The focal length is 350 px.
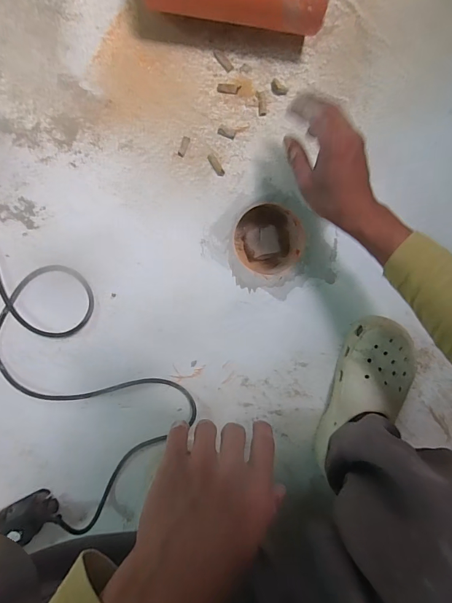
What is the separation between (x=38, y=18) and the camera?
0.452 meters

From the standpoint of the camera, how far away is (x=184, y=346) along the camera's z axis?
53.1 centimetres

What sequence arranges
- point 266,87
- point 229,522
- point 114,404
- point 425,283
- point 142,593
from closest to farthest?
point 142,593
point 229,522
point 425,283
point 266,87
point 114,404

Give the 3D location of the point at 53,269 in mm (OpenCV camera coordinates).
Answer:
(-241, -44, 492)

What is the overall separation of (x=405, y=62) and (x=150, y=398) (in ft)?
2.004

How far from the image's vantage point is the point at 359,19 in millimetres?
480

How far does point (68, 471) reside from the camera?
544 mm

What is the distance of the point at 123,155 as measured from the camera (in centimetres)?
48.1

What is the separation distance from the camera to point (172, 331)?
0.529 metres

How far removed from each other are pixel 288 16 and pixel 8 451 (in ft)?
2.303

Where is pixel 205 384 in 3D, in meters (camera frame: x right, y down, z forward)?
(-0.031, 0.126, 0.538)

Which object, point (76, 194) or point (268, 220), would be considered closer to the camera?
point (76, 194)

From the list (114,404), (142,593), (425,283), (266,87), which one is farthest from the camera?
(114,404)

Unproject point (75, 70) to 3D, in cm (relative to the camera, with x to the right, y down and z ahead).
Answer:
(-19.7, -30.3, 46.1)

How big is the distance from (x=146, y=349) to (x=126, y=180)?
0.243m

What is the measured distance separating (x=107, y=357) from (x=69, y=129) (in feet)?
1.046

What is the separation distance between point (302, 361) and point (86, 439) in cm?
35.5

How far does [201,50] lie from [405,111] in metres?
0.299

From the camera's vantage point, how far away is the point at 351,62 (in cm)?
48.5

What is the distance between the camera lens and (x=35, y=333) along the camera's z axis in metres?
0.502

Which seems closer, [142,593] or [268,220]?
[142,593]

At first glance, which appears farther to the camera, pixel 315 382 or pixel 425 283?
pixel 315 382

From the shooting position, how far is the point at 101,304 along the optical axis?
0.508 meters
